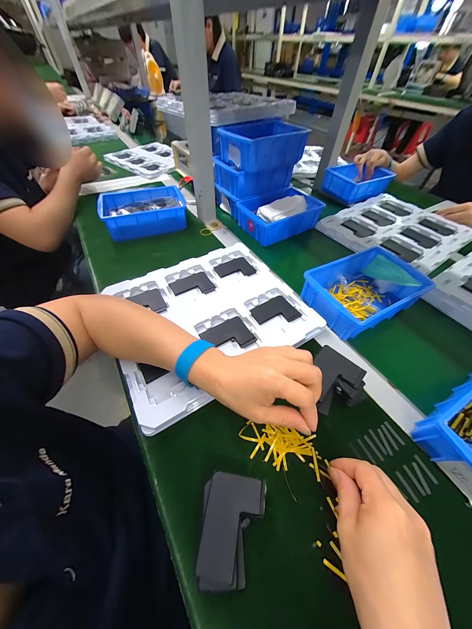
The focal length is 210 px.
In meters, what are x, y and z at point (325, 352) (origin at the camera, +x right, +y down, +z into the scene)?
(0.123, 0.052, 0.288)

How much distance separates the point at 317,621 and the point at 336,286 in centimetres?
43.3

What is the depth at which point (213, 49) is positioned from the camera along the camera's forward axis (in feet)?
4.26

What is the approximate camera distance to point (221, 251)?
478mm

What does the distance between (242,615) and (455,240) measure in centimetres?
79.8

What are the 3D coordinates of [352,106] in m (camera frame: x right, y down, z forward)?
(0.324, -0.579, 0.580)

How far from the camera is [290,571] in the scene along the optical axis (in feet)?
0.65

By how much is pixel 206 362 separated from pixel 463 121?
1092mm

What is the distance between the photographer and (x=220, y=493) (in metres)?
0.22

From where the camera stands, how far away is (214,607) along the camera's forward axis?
18.7cm

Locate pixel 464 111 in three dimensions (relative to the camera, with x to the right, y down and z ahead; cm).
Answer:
(71.3, -63.5, 65.0)

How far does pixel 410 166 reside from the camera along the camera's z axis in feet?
2.71

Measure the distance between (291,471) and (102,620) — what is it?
206 millimetres

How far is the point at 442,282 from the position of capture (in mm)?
423

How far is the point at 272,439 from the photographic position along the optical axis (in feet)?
0.87

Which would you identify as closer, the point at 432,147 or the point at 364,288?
the point at 364,288

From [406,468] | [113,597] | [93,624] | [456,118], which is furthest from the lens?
[456,118]

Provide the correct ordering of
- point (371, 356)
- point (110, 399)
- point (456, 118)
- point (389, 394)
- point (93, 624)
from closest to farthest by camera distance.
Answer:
point (93, 624) → point (389, 394) → point (371, 356) → point (456, 118) → point (110, 399)

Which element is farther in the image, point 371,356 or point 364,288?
point 371,356

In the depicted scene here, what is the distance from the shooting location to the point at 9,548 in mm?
130

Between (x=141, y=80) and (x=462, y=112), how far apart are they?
227.0 centimetres

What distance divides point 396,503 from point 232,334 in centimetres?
25.8

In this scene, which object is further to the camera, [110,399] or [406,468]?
[110,399]
